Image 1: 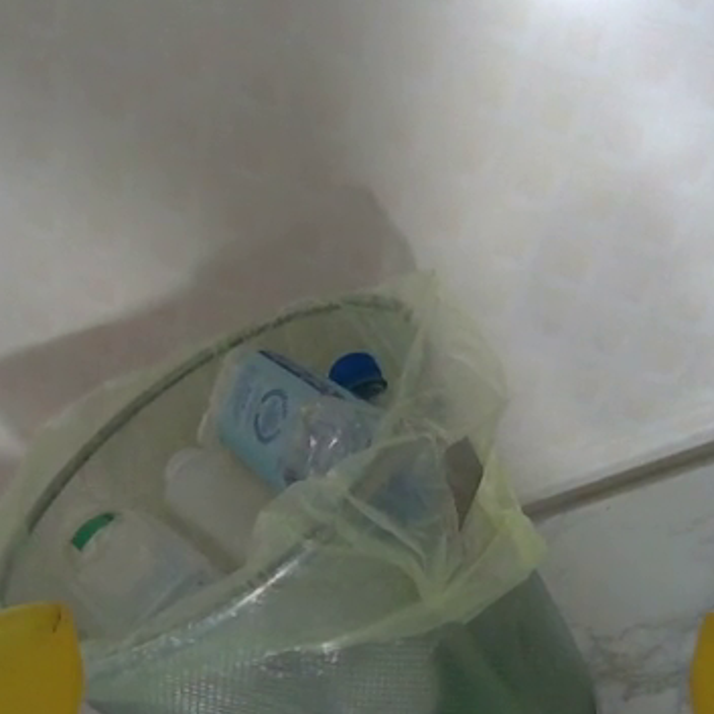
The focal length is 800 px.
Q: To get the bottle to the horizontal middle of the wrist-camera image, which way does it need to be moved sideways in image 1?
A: Right.
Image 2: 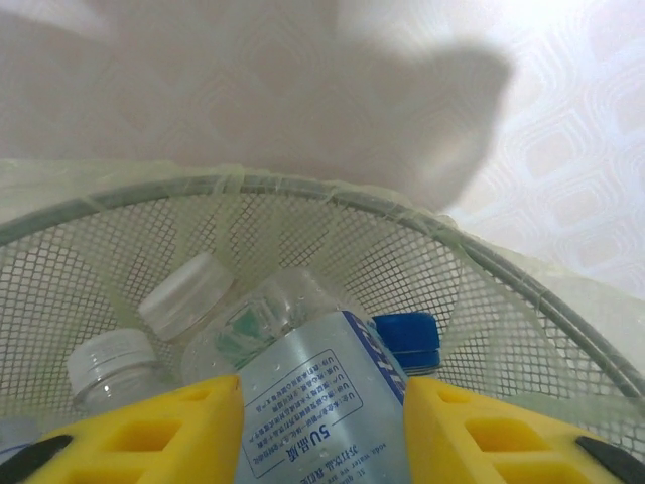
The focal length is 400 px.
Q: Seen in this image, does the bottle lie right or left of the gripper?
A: Left.
